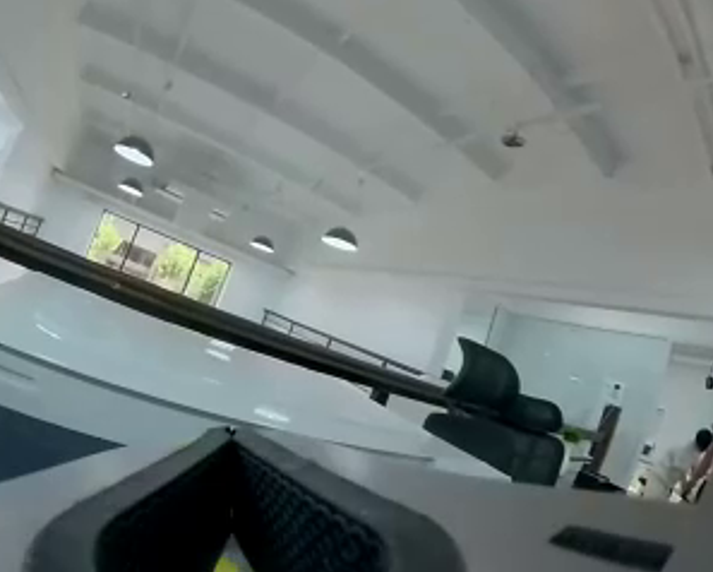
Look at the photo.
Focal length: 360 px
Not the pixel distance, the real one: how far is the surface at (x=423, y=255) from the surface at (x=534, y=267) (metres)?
1.59 meters
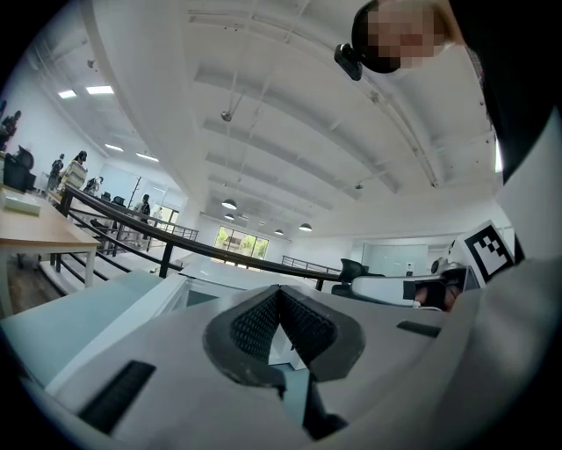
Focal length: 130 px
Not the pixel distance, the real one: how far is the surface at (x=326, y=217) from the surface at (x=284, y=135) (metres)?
4.06 meters
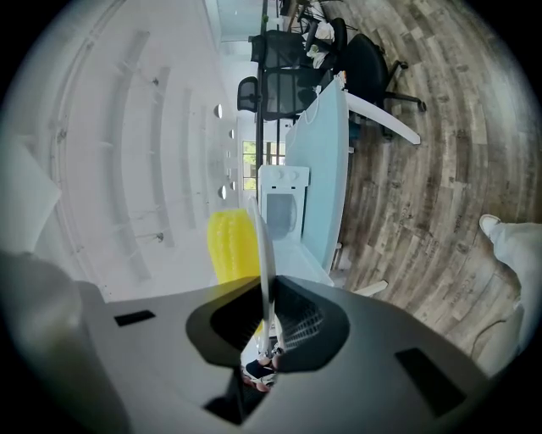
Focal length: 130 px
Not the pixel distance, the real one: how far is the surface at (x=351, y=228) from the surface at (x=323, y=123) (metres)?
1.20 meters
